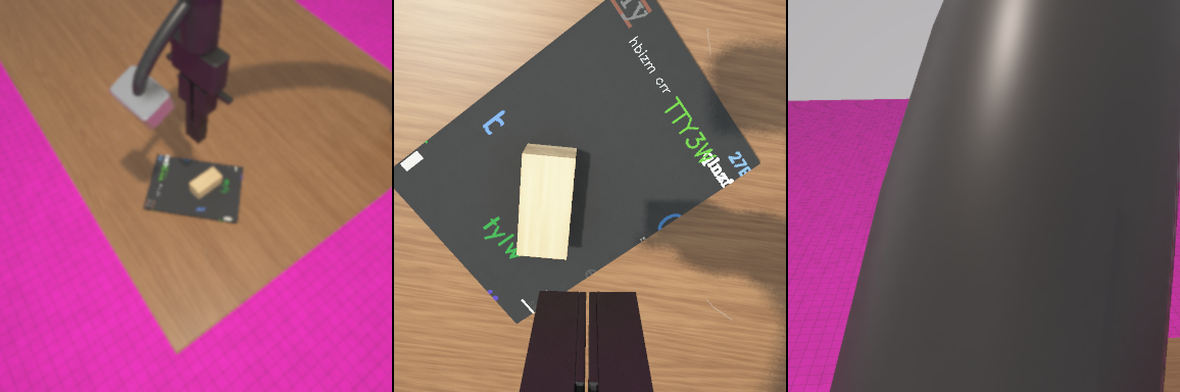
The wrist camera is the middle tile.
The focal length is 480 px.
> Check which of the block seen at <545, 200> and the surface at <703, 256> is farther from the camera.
The surface at <703, 256> is further.
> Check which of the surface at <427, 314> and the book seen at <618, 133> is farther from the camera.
The surface at <427, 314> is further.
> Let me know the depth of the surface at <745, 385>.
The depth is 32.0 cm.
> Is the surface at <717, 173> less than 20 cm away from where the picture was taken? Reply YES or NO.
NO
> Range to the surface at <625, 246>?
About 27.8 cm from the camera.
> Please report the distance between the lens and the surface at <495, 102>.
It's 25.2 cm away.
